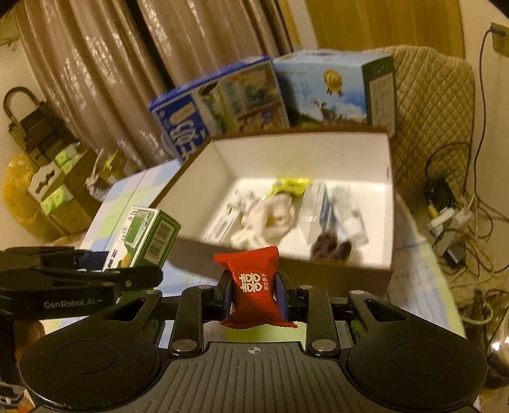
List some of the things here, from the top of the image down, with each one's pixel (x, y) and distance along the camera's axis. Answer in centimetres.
- brown curtain: [192, 39], 109.4 cm
- blue cardboard box: [327, 87], 40.2 cm
- quilted beige chair: [435, 91], 44.8 cm
- blue cardboard box: [244, 95], 46.3 cm
- white open storage box: [359, 158], 36.8 cm
- yellow packet: [297, 187], 40.5 cm
- clear plastic package: [313, 198], 34.7 cm
- clear plastic package: [347, 212], 34.8 cm

